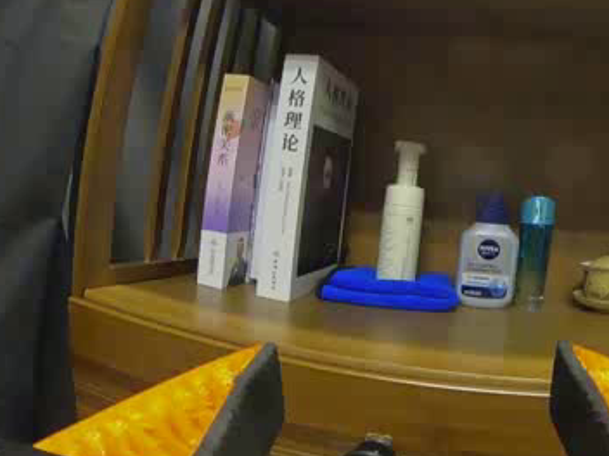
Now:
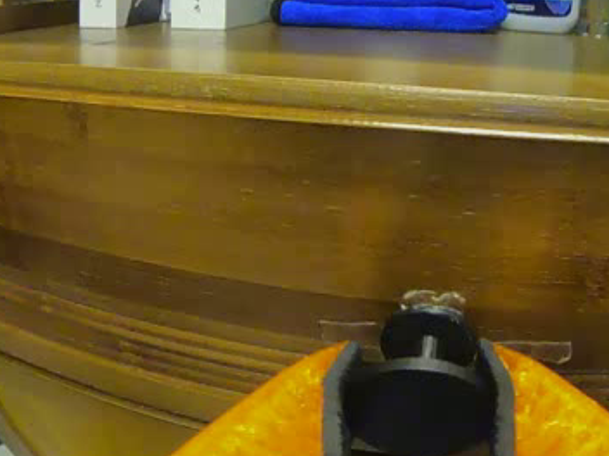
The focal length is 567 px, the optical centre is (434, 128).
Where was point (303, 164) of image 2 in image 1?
[332, 392]
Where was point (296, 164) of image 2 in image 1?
[329, 392]
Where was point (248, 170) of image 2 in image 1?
[309, 392]
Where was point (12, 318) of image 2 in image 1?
hidden
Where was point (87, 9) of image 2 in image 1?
[203, 274]
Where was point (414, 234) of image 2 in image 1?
[374, 422]
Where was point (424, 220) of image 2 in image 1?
[378, 417]
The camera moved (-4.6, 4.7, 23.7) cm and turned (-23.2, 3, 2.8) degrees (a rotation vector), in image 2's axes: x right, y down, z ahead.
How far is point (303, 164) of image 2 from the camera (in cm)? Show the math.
Match in image 1: (332, 392)
Lens distortion: too large to triangulate
Depth ≈ 14.9 cm
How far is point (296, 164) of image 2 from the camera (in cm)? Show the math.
Match in image 1: (329, 392)
Lens distortion: too large to triangulate
Depth ≈ 14.9 cm
